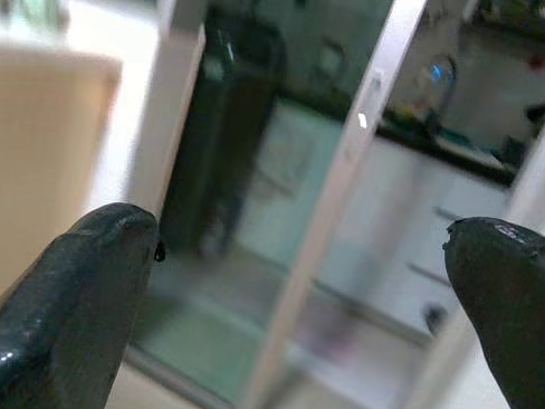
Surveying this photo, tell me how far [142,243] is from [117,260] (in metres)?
0.013

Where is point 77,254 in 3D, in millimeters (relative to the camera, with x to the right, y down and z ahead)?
(-30, 8, 71)

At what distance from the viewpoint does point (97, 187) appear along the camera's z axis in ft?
2.762

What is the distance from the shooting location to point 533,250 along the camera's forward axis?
3.05 inches

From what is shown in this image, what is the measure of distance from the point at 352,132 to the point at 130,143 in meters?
0.411

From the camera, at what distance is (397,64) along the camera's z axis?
78.4cm

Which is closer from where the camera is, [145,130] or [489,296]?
[489,296]

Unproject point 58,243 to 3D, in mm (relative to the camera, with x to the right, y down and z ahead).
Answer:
(-35, 6, 74)

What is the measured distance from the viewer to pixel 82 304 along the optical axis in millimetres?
66

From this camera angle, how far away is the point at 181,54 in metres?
0.842

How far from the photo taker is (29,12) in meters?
0.711

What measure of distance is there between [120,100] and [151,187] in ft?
0.669

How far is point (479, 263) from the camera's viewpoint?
91 millimetres

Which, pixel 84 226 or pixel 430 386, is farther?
pixel 430 386

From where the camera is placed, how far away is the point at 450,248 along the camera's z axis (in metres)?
0.103

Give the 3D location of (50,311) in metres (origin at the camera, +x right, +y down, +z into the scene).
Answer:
(-0.030, 0.014, 0.061)

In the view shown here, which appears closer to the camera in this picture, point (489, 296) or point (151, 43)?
point (489, 296)

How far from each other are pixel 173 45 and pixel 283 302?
552 millimetres

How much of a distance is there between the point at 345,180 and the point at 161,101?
0.383 meters

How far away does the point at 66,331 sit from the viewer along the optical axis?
0.062 metres

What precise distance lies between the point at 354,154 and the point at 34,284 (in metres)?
0.825
